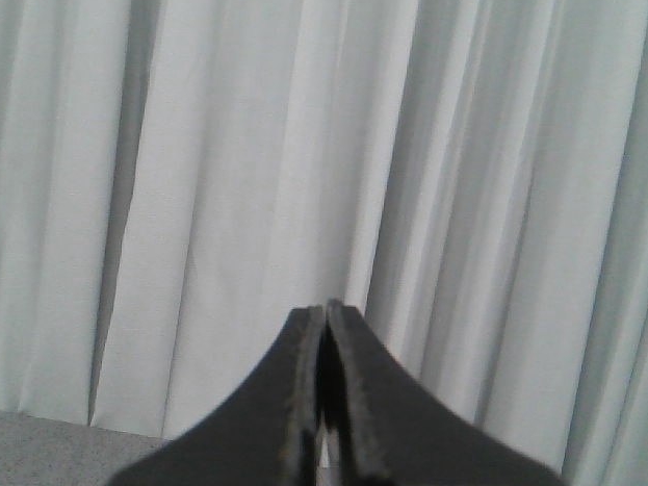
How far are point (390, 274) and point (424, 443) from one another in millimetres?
655

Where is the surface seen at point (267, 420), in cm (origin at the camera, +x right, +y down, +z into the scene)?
(-0.8, 2.4, 7.2)

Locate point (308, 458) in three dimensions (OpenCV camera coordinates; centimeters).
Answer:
(-0.2, 3.0, 7.2)

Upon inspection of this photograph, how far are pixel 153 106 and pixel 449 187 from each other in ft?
1.333

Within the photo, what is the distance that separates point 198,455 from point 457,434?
0.109 feet

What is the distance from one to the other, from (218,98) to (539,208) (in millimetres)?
474

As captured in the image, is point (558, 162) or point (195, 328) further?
point (558, 162)

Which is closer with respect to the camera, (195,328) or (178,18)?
(178,18)

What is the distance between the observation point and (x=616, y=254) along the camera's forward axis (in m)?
0.744

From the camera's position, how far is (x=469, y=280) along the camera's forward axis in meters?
0.713

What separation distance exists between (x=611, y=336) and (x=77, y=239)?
73.0 centimetres

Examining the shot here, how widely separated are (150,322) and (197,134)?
243 mm

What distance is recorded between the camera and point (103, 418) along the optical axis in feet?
2.148

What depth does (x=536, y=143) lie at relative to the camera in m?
0.717

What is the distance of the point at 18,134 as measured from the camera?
0.628 meters

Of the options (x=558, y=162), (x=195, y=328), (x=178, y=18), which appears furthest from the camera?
(x=558, y=162)

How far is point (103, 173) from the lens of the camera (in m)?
0.630

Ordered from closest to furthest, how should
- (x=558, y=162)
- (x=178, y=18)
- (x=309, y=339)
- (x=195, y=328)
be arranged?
(x=309, y=339)
(x=178, y=18)
(x=195, y=328)
(x=558, y=162)

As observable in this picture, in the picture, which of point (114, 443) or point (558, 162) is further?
point (558, 162)

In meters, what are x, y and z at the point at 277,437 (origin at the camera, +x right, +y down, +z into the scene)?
(-0.006, 0.025, 0.068)

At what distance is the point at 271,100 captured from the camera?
26.43 inches

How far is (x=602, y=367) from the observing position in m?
0.737

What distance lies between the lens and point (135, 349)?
647 mm
